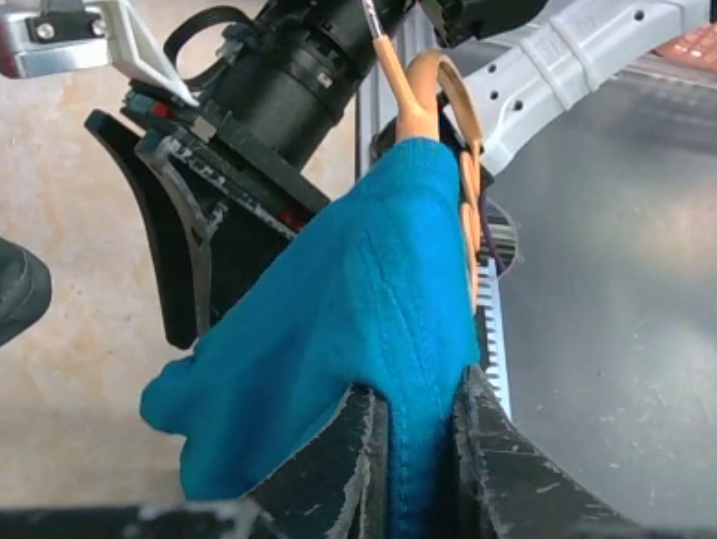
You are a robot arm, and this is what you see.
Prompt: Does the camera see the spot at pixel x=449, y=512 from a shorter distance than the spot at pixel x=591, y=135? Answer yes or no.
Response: Yes.

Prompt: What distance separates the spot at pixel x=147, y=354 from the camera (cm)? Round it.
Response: I'd say 56cm.

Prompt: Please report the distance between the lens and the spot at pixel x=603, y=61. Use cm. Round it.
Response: Somewhere near 49cm.

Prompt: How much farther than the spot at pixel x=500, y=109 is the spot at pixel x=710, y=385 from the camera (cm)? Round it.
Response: 16cm farther.

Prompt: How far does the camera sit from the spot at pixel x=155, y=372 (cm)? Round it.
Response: Depth: 56cm.

